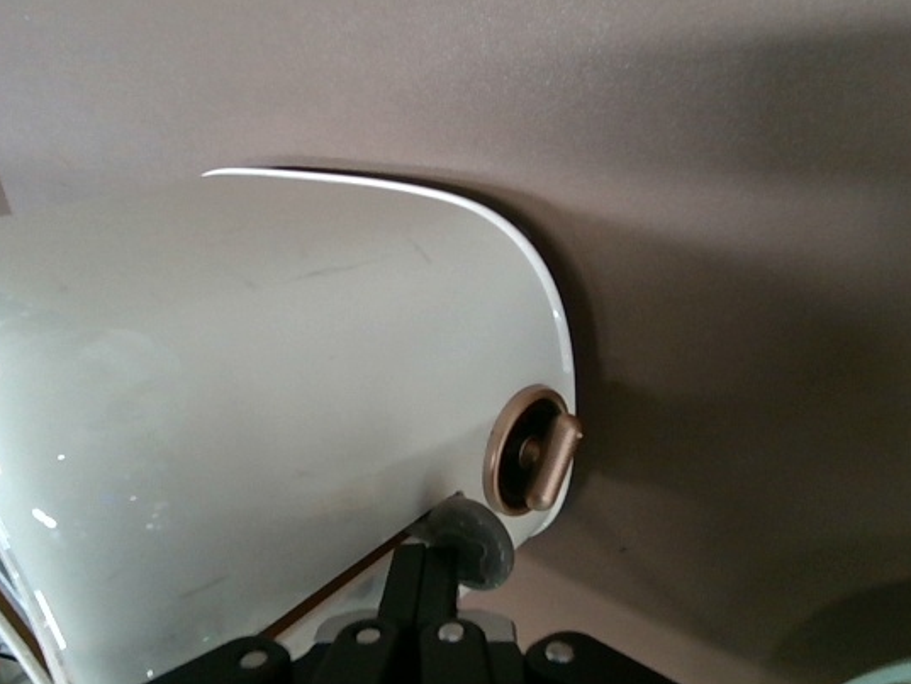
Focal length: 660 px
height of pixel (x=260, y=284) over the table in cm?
9.7 cm

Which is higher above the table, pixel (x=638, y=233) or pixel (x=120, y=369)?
Pixel (x=120, y=369)

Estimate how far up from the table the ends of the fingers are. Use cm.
9.4 cm

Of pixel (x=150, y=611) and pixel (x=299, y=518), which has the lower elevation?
Pixel (x=299, y=518)

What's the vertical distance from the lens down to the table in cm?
17.8 cm

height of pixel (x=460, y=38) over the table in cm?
0.0 cm

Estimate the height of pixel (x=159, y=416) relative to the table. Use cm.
13.4 cm

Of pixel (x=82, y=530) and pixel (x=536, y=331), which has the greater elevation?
Pixel (x=82, y=530)

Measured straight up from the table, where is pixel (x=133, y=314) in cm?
12.5 cm

